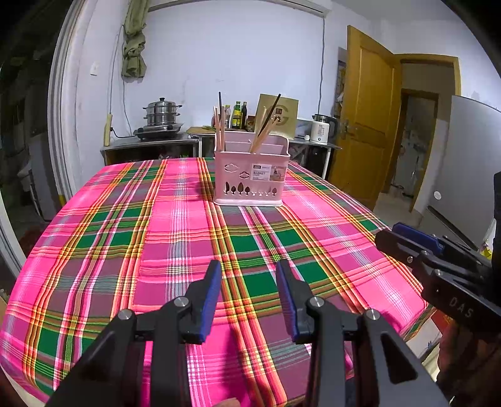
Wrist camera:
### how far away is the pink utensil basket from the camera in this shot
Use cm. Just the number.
36.7

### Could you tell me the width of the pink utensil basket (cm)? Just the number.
13.6

